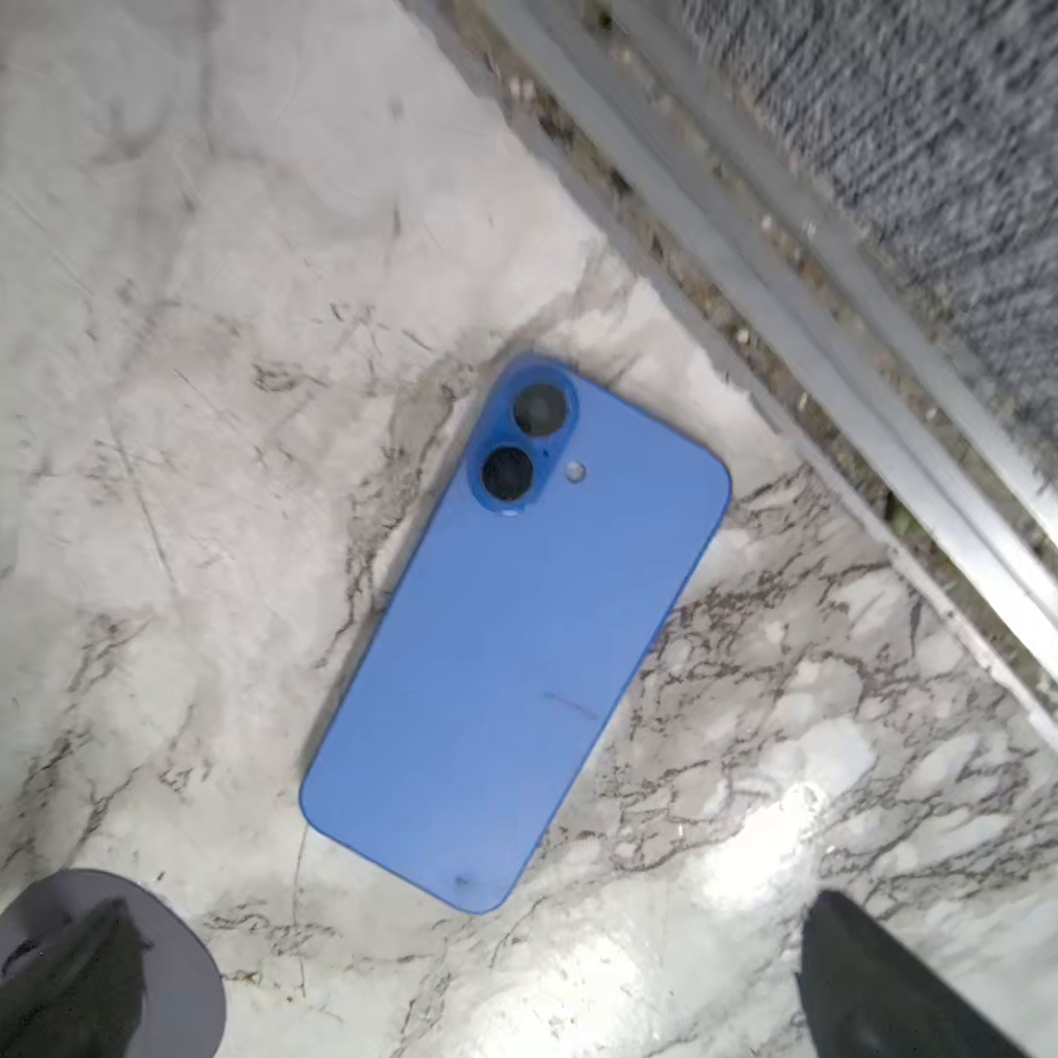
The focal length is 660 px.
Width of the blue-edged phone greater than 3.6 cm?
yes
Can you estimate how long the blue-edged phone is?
14.7 cm
